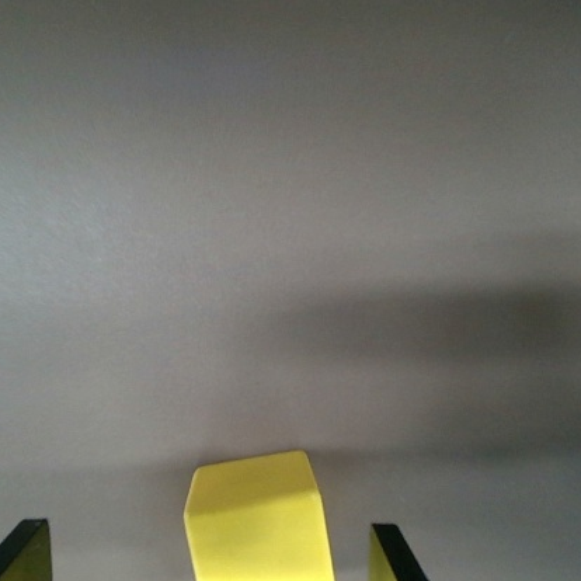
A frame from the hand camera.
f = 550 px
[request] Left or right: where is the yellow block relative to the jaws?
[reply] right
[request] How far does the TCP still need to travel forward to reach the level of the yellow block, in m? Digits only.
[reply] 0.026
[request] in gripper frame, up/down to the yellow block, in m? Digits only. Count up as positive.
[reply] -0.023
